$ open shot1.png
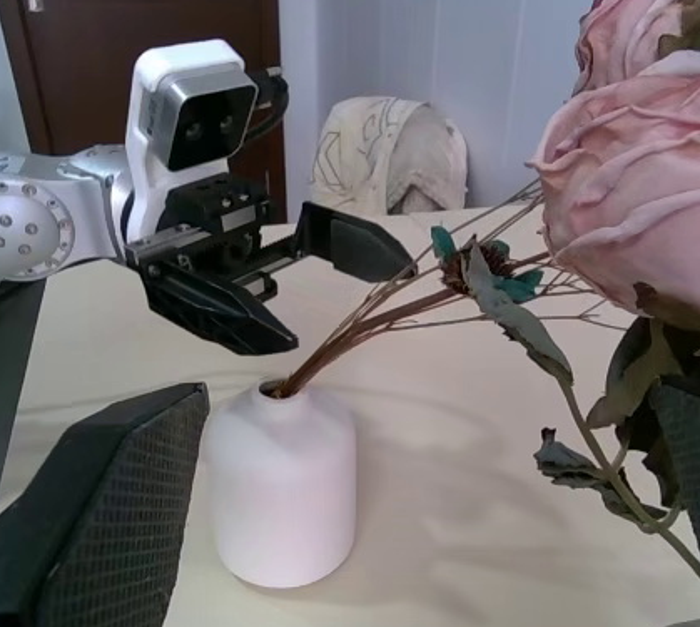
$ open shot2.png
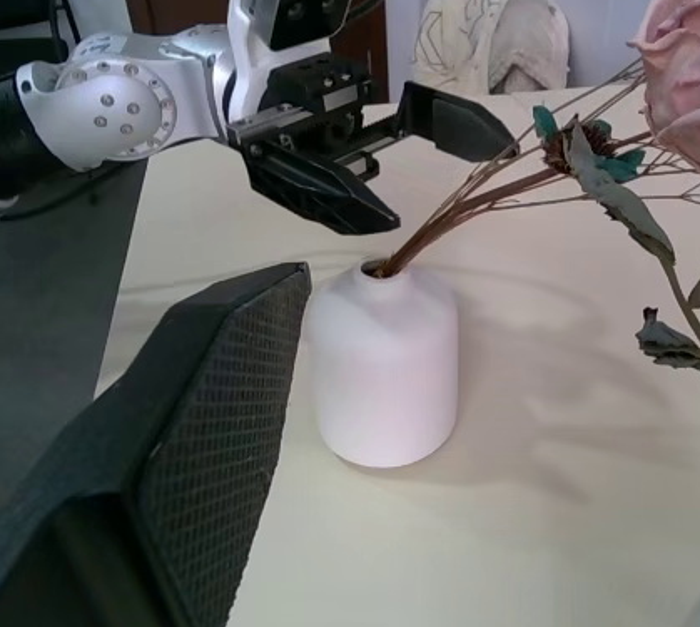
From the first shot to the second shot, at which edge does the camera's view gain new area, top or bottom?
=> Bottom
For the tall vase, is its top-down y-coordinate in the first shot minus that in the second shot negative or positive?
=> Positive
